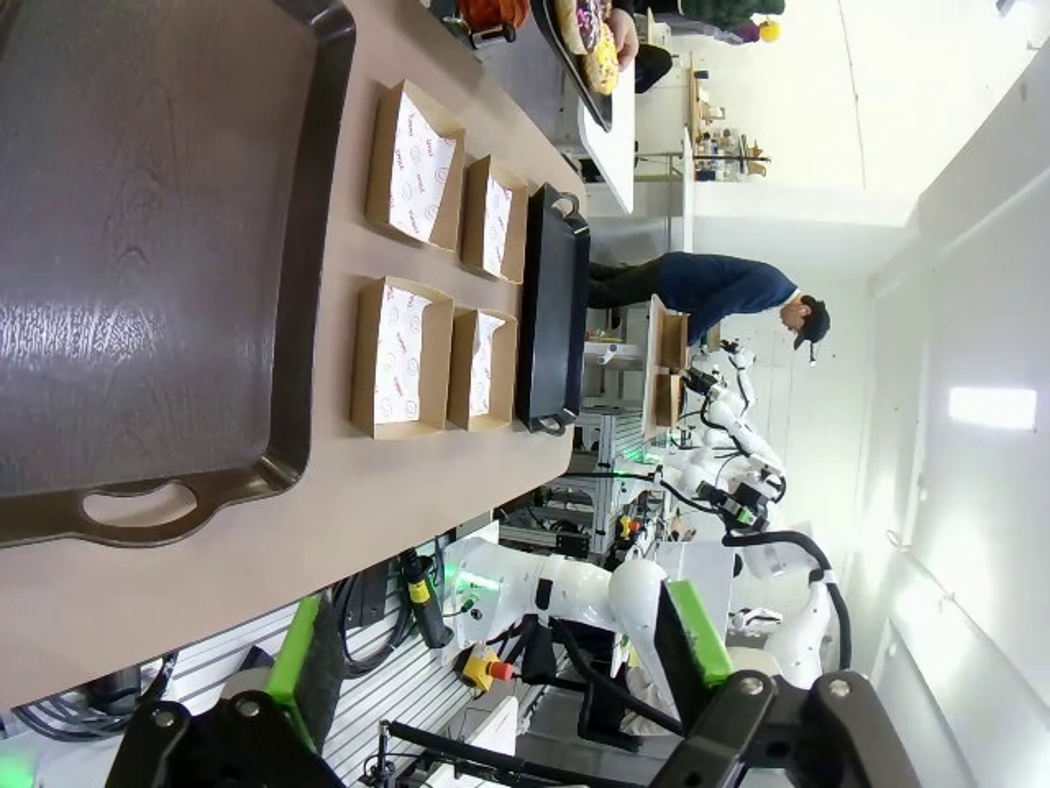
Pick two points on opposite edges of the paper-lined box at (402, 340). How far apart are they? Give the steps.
Real size ≈ 15.7 cm
Edge pixels: (396, 438), (407, 281)
Apparent size = √((407 - 396)² + (438 - 281)²) = 157 px
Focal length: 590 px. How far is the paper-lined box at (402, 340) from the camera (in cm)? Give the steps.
Distance = focal length × real size / apparent size = 590 × 15.7 / 157 = 59.0 cm
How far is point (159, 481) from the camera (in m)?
0.327
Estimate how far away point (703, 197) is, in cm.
401.0
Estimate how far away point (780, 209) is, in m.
3.810
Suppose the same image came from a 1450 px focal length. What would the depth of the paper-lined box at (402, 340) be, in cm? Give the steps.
Distance = focal length × real size / apparent size = 1450 × 15.7 / 157 = 145.0 cm
